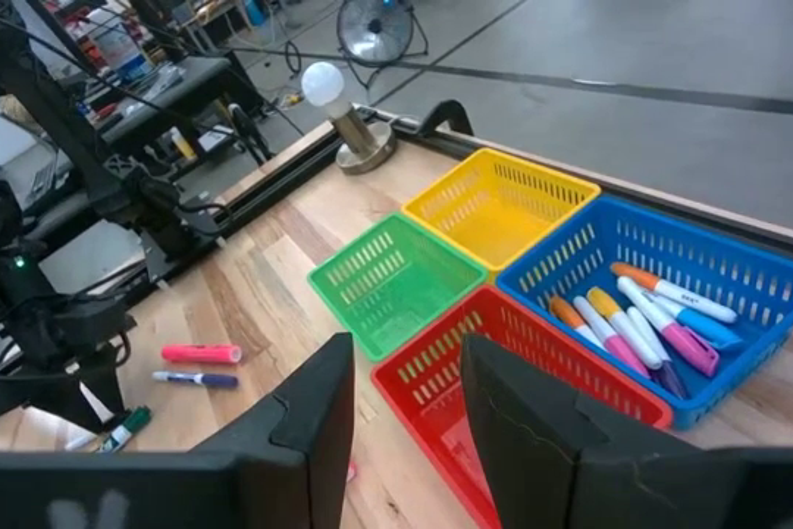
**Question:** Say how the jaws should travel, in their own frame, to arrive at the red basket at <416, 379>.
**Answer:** Right by 1.2 in, then down by 5.8 in, then forward by 8.2 in

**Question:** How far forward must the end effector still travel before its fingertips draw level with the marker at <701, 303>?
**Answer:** 7.6 in

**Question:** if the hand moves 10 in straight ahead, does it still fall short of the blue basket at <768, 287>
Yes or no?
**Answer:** No

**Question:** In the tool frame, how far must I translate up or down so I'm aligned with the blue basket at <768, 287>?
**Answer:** Down by 2.2 in

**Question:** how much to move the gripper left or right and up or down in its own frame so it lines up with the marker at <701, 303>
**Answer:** Right by 8.5 in, then down by 3.1 in

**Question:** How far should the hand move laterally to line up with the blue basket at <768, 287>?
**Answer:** Right by 9.2 in

